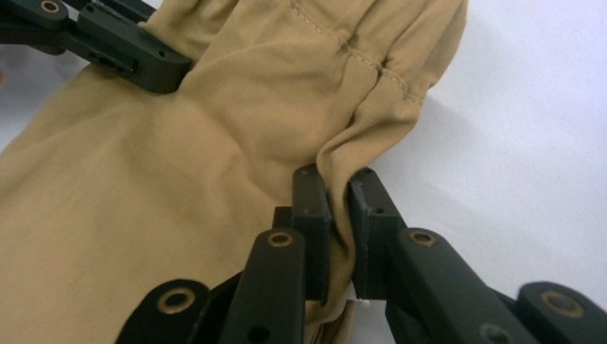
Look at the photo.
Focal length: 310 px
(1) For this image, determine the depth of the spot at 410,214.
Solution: 112 millimeters.
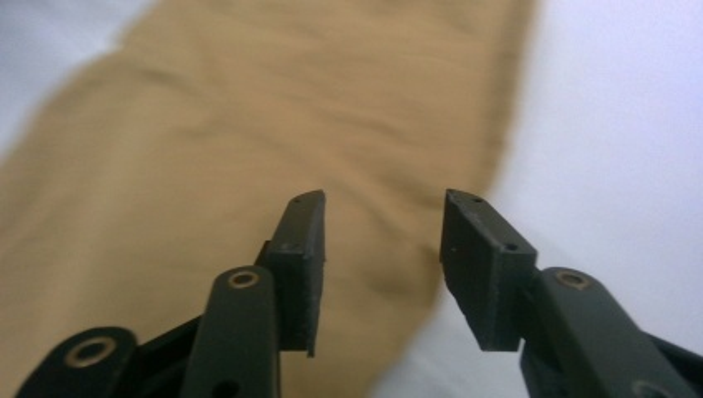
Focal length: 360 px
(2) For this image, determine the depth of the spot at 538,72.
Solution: 177 millimeters.
